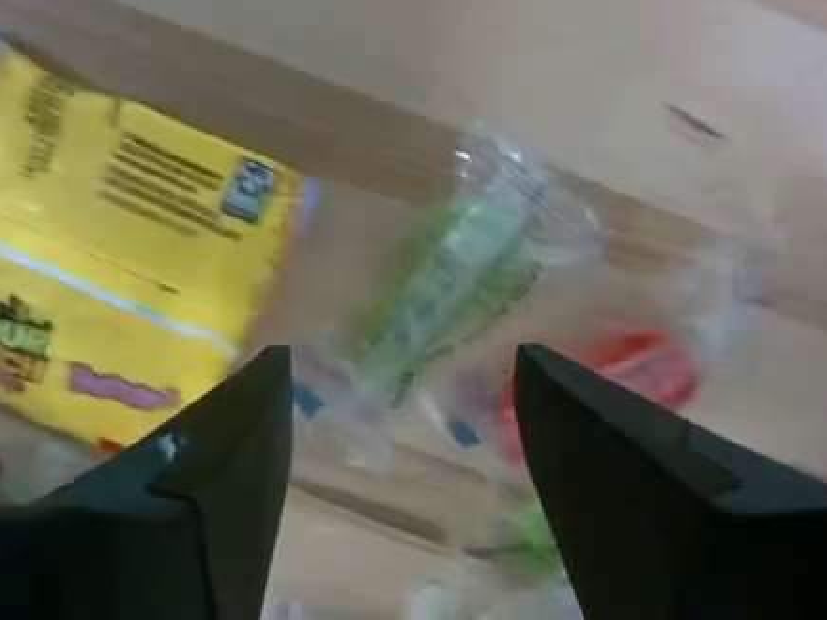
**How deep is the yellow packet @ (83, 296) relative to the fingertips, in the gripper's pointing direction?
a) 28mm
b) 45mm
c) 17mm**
a

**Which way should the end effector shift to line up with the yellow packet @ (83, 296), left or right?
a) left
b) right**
a

